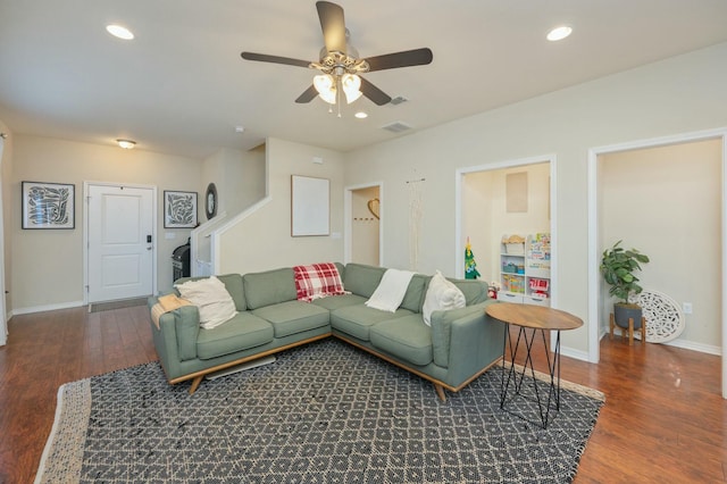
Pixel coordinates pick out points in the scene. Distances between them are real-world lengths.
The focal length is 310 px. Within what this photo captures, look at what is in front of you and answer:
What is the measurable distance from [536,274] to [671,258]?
155cm

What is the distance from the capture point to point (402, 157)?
15.2 ft

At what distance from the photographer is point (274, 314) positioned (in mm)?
3162

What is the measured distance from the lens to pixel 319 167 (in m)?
5.28

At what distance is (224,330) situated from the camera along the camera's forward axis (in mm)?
2678

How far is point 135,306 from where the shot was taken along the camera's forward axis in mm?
5043

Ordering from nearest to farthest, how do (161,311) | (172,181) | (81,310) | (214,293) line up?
(161,311), (214,293), (81,310), (172,181)

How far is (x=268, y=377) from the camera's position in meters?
2.64

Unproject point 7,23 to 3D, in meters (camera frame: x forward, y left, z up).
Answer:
(2.05, 2.39, 1.47)

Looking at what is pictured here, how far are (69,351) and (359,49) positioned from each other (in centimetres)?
416

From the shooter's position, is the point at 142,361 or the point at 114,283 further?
the point at 114,283

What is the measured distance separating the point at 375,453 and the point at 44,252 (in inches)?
234

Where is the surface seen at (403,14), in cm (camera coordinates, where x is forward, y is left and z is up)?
(197, -26, 147)

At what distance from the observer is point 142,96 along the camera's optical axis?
3.18 meters

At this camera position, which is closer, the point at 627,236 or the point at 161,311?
the point at 161,311

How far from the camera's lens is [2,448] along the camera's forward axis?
1.82m

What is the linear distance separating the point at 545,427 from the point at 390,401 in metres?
1.02

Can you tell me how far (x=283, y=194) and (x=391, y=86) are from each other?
2.53m

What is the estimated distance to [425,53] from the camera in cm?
176

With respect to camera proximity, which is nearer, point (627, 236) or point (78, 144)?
point (627, 236)

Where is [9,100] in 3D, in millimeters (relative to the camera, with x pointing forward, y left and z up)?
(3299, 3817, 1526)

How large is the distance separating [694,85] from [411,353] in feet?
10.2

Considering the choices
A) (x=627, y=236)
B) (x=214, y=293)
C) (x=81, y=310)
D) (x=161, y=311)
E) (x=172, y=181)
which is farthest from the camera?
(x=172, y=181)
